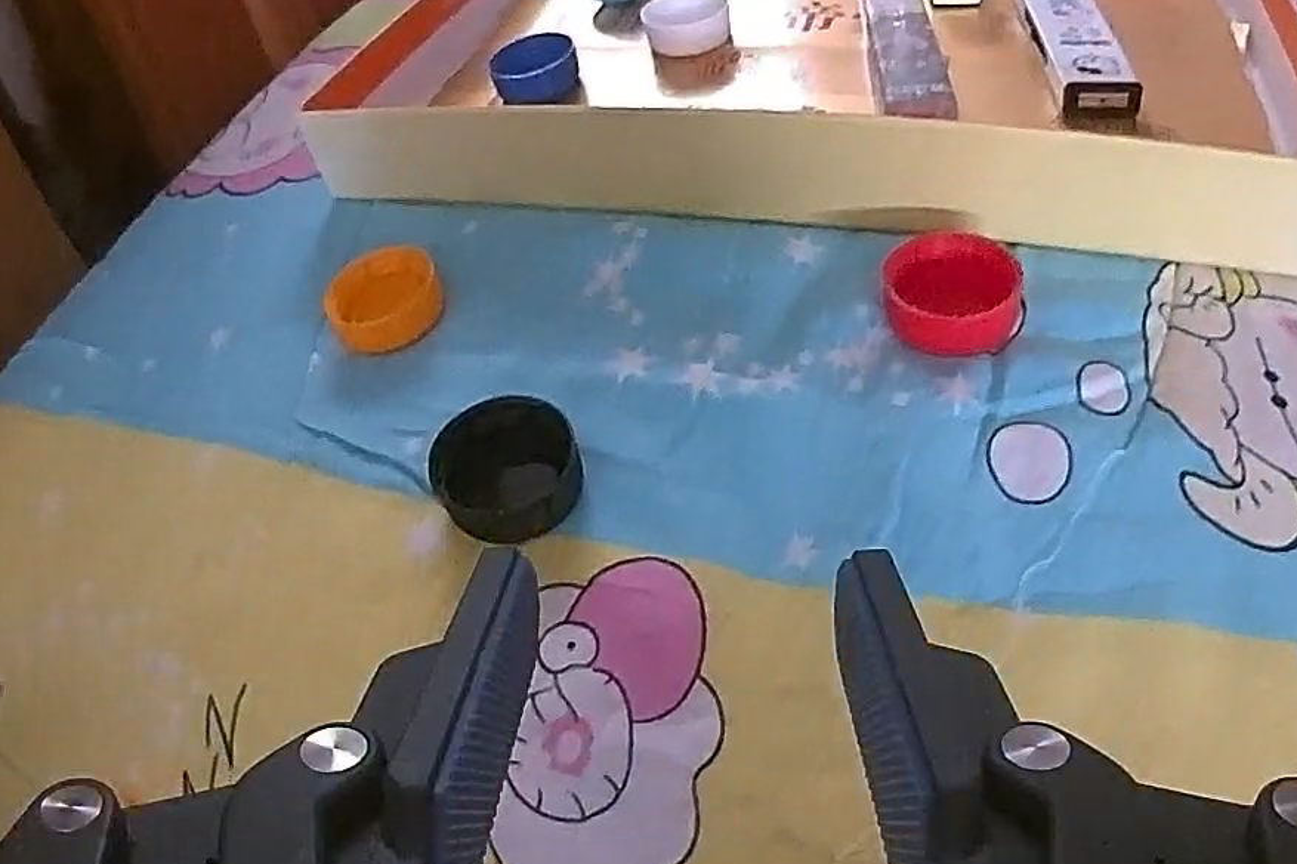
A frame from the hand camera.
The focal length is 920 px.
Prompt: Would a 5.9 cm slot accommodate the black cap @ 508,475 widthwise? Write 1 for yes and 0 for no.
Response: 1

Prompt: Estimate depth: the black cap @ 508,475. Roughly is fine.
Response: I'd say 18 cm.

